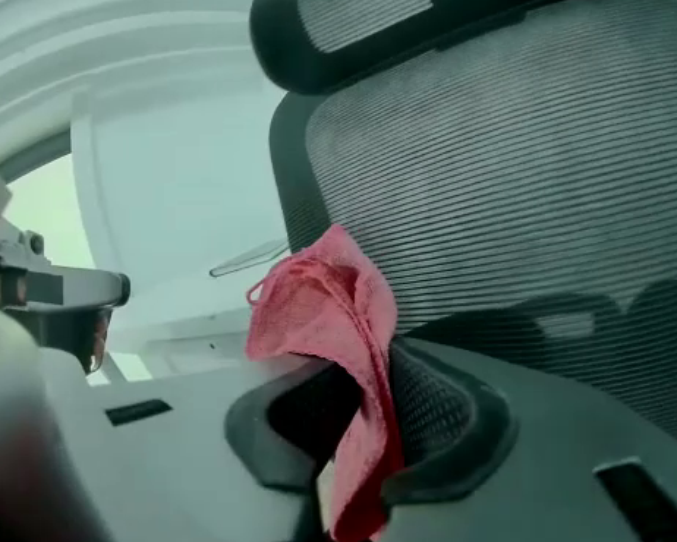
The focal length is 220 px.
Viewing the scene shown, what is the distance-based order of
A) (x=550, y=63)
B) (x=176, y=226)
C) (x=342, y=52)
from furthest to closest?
(x=176, y=226)
(x=342, y=52)
(x=550, y=63)

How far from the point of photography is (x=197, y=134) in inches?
35.85

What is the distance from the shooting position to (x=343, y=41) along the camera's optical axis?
0.12 metres

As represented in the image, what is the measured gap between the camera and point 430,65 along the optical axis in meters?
0.11

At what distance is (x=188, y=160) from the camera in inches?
35.91

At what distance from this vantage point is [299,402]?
76 millimetres

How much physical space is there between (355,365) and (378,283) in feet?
0.13

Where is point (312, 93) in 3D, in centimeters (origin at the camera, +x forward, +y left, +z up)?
(16.4, 3.0, 15.9)

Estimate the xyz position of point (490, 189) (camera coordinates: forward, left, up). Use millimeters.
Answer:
(114, -97, 50)

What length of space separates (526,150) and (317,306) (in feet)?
0.51

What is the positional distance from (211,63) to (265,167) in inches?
28.69

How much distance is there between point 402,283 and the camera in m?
0.18

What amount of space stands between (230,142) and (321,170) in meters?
1.09

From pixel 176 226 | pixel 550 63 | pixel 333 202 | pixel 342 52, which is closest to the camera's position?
pixel 550 63

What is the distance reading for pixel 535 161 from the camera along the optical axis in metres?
0.09

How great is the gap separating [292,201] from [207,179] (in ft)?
3.26

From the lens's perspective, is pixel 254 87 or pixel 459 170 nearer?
pixel 459 170

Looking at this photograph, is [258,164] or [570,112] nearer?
[570,112]

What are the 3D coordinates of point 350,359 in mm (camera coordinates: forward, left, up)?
(97, -5, -39)

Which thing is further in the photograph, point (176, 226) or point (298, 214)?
point (176, 226)

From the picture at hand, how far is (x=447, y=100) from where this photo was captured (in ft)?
0.37

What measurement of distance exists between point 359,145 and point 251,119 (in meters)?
1.20

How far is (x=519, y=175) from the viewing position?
0.10 m
